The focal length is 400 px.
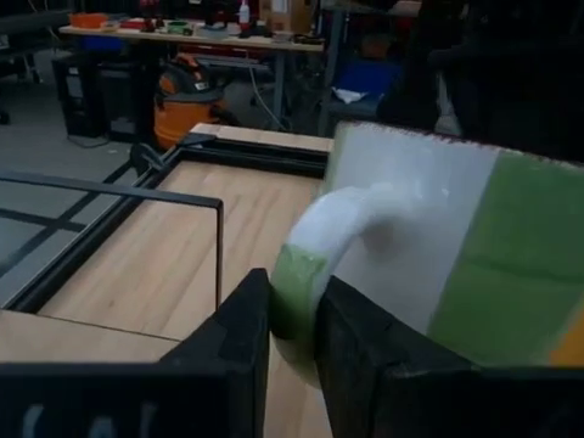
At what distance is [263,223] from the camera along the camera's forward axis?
54.6 cm

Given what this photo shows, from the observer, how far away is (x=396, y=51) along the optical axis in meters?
2.735

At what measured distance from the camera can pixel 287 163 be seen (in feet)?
2.223

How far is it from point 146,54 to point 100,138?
0.698 m

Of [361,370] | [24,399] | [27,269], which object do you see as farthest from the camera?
[27,269]

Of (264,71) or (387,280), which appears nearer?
(387,280)

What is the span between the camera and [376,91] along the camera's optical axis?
8.750ft

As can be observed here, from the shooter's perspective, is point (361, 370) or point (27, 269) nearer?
point (361, 370)

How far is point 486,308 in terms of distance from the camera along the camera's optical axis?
0.333ft

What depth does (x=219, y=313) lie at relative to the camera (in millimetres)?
77

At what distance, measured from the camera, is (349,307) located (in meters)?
0.082

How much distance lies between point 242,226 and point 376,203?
44.4cm

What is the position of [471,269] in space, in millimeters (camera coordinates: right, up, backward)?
(43, -12, -98)

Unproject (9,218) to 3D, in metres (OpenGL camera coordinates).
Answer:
(-1.475, 0.003, -1.925)

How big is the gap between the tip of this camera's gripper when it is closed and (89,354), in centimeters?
25.5

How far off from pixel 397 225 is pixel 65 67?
3146mm

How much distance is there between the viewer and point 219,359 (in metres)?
0.060

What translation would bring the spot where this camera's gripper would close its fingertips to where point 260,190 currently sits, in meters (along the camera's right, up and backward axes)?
(-0.051, 0.065, -0.514)

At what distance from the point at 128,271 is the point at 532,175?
42.8cm

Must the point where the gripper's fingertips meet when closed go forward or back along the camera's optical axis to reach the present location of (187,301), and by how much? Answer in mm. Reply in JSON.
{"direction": "forward", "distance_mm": 300}

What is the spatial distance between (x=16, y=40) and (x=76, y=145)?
1.205 meters

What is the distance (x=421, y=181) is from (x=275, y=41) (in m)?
2.737

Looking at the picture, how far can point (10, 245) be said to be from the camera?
1754mm

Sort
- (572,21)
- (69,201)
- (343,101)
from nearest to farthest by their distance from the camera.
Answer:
(572,21) < (69,201) < (343,101)

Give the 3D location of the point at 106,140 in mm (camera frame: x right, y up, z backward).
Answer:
(-1371, 579, -2803)

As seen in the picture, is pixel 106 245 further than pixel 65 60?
No

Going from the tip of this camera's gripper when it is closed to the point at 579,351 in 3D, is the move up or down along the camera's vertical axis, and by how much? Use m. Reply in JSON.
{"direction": "down", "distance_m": 0.095}
